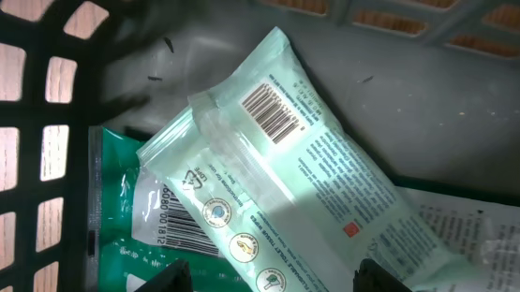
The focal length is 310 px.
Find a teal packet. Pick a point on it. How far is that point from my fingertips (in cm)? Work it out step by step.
Where the fingertips would meet: pixel (269, 276), depth ≈ 9.5 cm
Teal packet: pixel (300, 210), depth ≈ 12.7 cm
Forward = object depth - fingertip depth = 12.7 - 9.5 = 3.2 cm
Right of the fingertips ≈ 1.2 cm
Down from the fingertips ≈ -1.6 cm
Distance = sqrt(forward^2 + right^2 + down^2) = sqrt(3.2^2 + 1.2^2 + (-1.6)^2) = 3.8 cm
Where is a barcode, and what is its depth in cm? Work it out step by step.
Position in the image: (264, 104)
Edges: (253, 91), (289, 134)
Apparent size = sqrt((289 - 253)^2 + (134 - 91)^2) = 56 px
Real size ≈ 2.4 cm
Depth = focal length * real size / apparent size = 310 * 2.4 / 56 = 13.3 cm
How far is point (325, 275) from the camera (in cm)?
12.8
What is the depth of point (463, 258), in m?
0.139
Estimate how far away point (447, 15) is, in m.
0.099
